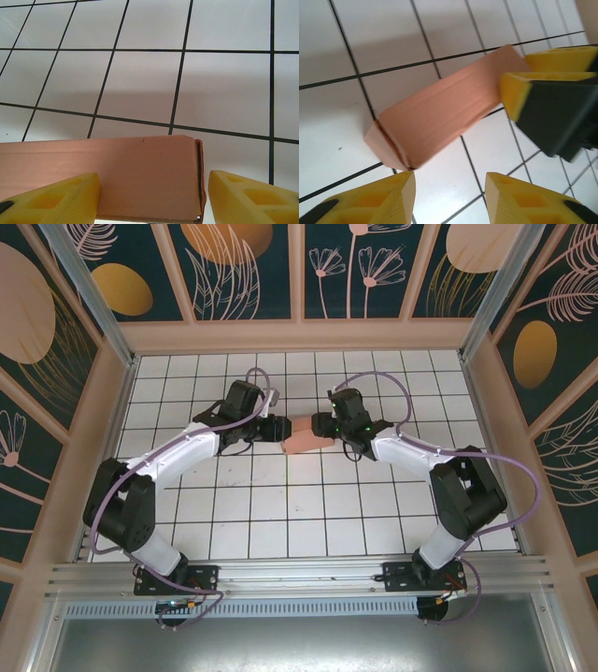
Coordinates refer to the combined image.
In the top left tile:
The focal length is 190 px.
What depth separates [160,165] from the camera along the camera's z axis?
0.090 m

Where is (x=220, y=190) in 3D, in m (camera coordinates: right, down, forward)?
(0.031, 0.033, 0.079)

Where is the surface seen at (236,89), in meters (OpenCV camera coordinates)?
(0.096, -0.027, 0.203)

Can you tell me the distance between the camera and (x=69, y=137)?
23.6 centimetres

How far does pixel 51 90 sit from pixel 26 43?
121mm

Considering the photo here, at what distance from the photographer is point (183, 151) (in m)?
0.091

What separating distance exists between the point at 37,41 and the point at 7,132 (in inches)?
6.25

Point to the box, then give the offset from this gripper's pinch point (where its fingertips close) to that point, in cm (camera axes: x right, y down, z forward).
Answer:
(117, 177), offset (-1.8, -0.2, 0.0)

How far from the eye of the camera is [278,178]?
6.59 inches

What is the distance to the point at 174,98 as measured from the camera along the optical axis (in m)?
0.218

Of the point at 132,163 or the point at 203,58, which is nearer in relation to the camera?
the point at 132,163

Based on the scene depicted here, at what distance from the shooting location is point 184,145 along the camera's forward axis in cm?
9.3

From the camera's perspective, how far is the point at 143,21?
268mm

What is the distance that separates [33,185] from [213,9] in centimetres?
27.5

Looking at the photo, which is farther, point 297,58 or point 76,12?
point 76,12

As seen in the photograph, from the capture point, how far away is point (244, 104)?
0.196 meters

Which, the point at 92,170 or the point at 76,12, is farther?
the point at 76,12

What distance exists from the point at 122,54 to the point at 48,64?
0.413 feet
